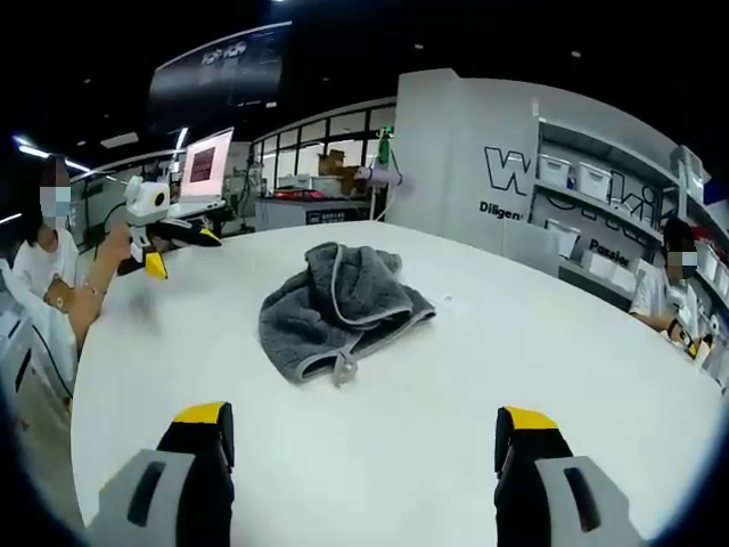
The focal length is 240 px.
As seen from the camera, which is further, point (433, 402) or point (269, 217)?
point (269, 217)

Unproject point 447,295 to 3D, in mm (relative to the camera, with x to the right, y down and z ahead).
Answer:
(155, 9, 439)

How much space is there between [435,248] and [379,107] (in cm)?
365.7

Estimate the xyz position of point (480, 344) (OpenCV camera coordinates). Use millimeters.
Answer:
(160, 75, 302)

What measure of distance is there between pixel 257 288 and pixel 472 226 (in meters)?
2.429

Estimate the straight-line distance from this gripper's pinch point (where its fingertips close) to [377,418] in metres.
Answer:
0.086

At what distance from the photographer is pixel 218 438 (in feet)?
0.206

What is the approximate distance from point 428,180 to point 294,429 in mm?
2827

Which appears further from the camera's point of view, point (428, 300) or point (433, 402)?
point (428, 300)

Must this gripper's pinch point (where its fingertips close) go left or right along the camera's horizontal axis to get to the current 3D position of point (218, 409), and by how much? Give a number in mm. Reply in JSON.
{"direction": "left", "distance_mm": 75}

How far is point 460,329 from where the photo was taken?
0.336m

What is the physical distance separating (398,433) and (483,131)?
2793mm

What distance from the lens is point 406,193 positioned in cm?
272.8

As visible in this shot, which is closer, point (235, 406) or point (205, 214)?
point (235, 406)

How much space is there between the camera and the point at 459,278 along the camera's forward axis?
53.6 cm

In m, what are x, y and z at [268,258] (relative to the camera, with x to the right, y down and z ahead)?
(-0.242, -0.081, 0.556)

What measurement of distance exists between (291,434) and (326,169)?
3018 millimetres

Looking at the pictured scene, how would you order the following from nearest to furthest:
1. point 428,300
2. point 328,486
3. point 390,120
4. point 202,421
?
point 202,421 < point 328,486 < point 428,300 < point 390,120

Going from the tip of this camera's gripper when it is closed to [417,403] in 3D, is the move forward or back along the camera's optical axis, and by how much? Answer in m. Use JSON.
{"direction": "forward", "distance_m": 0.081}

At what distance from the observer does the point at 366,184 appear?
2625 millimetres

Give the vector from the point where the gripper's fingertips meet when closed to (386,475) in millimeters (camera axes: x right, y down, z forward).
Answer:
(4, 82, 12)

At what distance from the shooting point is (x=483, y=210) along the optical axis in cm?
218.5

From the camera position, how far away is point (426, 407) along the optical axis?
0.205 metres

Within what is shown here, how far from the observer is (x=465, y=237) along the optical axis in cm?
240.2

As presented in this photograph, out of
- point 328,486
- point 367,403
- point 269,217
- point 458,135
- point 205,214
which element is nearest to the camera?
point 328,486

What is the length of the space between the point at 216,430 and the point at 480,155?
108.93 inches

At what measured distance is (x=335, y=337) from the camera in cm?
26.2
